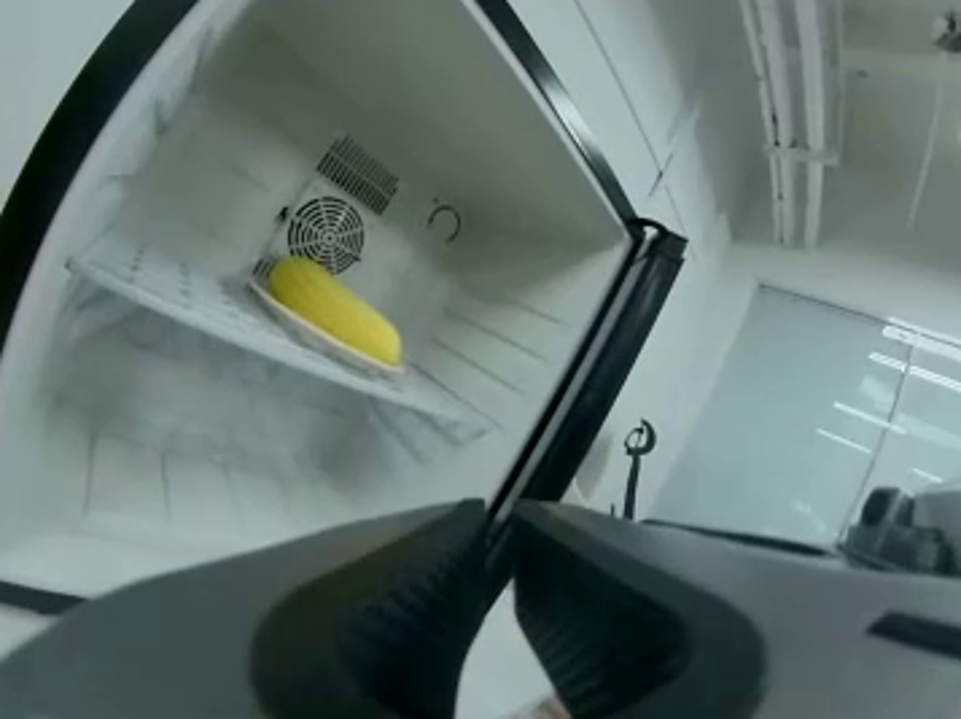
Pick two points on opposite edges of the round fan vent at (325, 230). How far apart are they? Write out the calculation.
Actual size ≈ 7.3 cm
Edges: (295, 216), (361, 247)
Apparent size = √((361 - 295)² + (247 - 216)²) = 73 px
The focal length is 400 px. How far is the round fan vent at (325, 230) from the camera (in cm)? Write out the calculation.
Distance from the camera = focal length · actual size / apparent size = 400 · 7.3 / 73 = 40.0 cm
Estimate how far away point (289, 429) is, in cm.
42.2
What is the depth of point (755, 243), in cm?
281.1
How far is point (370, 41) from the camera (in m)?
0.266
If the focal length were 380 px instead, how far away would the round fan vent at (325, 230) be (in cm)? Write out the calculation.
Distance from the camera = focal length · actual size / apparent size = 380 · 7.3 / 73 = 38.0 cm
